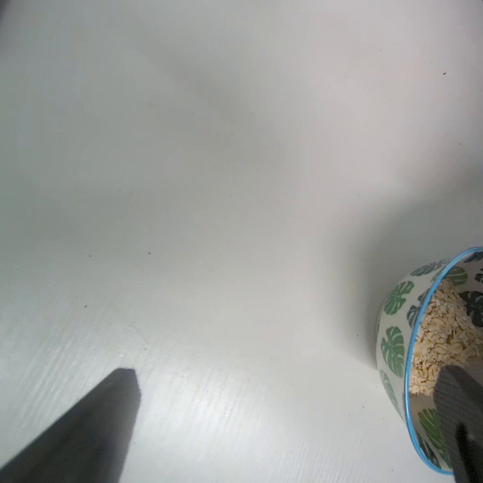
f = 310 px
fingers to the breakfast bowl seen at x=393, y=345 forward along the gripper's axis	2.4 in
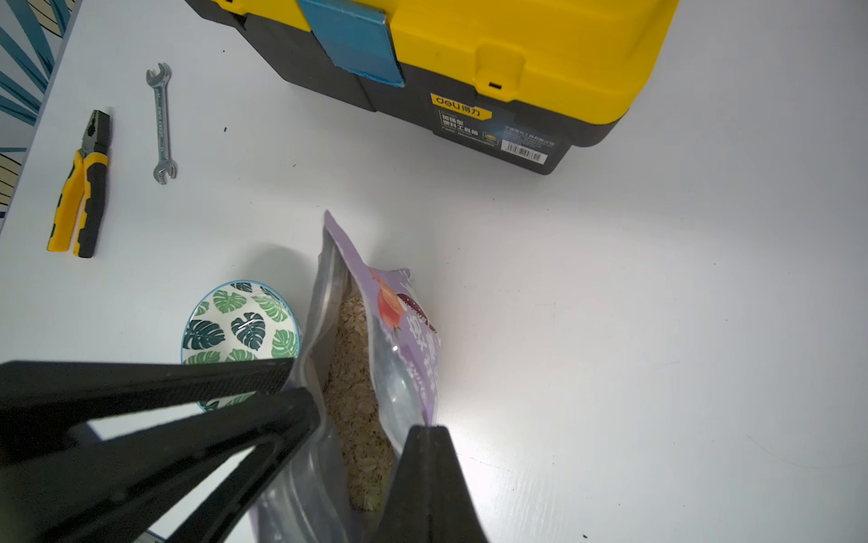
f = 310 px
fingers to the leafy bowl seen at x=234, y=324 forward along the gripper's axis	8.0 in
